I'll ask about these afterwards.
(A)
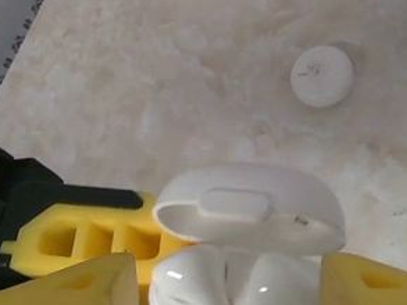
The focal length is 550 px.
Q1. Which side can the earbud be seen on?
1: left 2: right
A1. 2

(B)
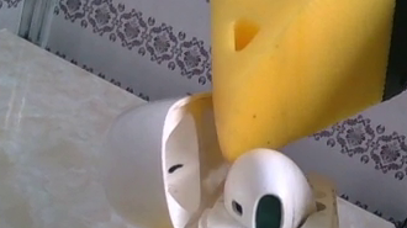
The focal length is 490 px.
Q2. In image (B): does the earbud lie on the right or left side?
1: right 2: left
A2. 1

